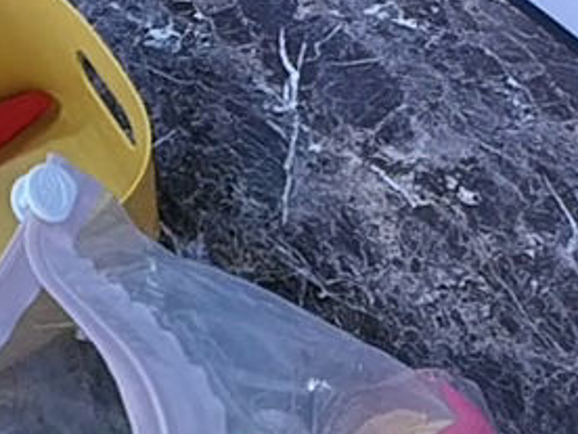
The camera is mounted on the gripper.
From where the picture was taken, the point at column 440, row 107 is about 512 millimetres away.
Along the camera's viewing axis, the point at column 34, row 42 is 458 millimetres out.
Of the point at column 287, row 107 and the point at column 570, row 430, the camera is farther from the point at column 287, row 107.
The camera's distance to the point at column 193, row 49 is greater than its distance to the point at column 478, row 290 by 96 millimetres.
